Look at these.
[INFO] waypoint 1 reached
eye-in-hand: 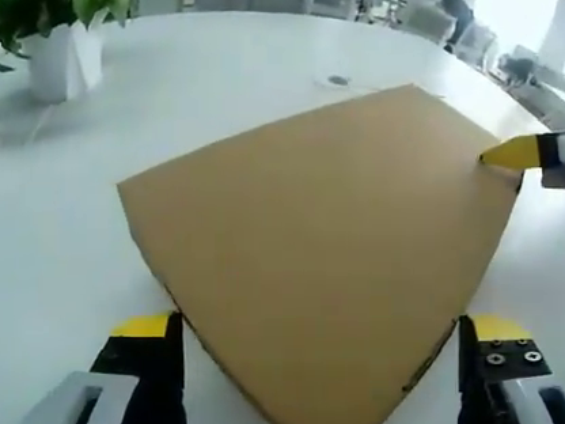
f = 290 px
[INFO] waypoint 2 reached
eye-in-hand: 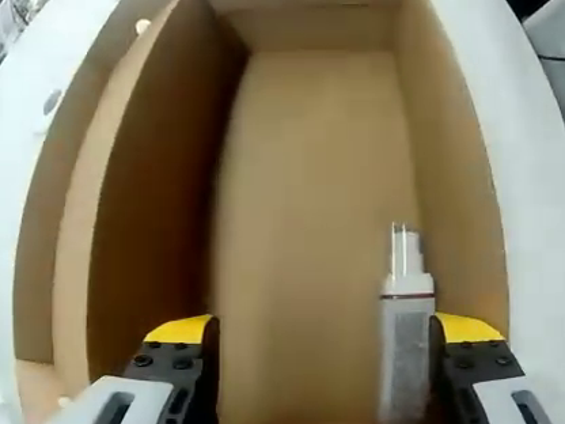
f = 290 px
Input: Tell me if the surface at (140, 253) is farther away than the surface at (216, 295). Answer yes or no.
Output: no
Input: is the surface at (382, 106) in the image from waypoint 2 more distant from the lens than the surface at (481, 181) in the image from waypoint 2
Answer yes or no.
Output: yes
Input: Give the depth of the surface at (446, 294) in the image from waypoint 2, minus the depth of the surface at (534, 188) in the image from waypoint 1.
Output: -8.2 inches
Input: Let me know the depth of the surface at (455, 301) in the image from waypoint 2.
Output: 4.5 inches
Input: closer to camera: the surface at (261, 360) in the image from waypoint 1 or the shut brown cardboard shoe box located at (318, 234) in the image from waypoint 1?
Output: the surface at (261, 360) in the image from waypoint 1
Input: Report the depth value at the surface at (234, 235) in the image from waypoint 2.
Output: 7.0 inches
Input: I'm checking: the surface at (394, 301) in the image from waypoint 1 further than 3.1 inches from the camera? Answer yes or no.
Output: yes
